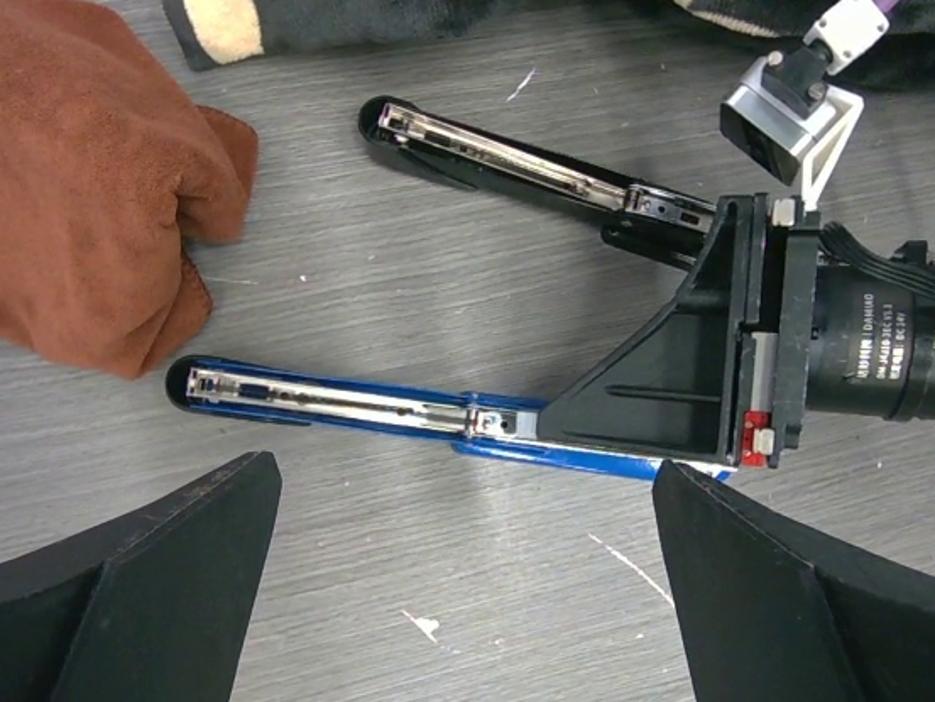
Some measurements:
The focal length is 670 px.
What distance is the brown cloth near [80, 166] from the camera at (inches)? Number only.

9.6

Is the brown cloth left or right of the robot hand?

left

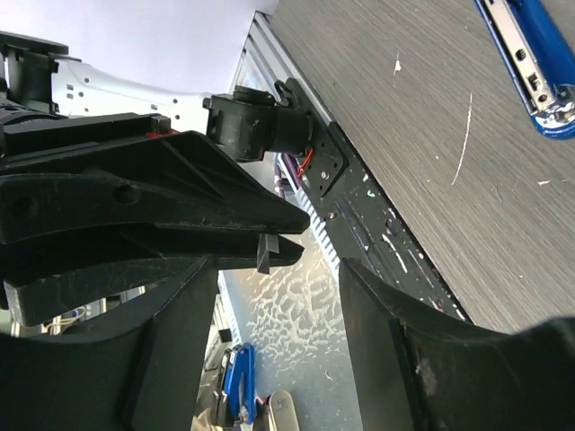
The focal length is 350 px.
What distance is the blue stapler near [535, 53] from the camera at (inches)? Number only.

9.4

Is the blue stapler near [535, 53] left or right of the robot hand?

right

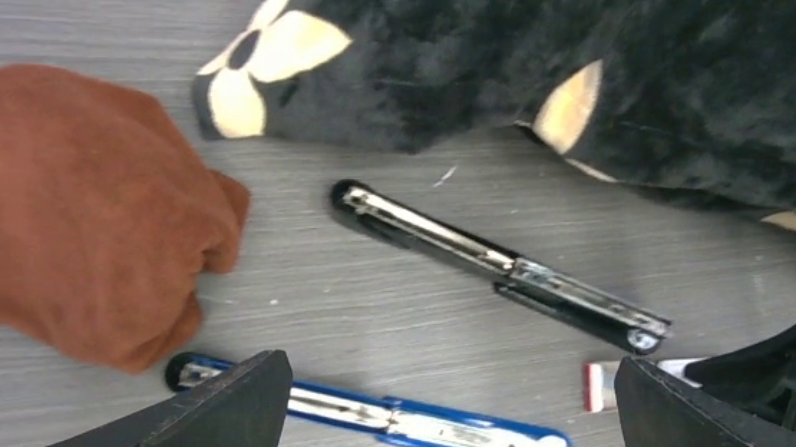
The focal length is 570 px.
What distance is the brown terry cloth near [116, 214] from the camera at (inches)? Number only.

11.1

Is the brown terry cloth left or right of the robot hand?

left

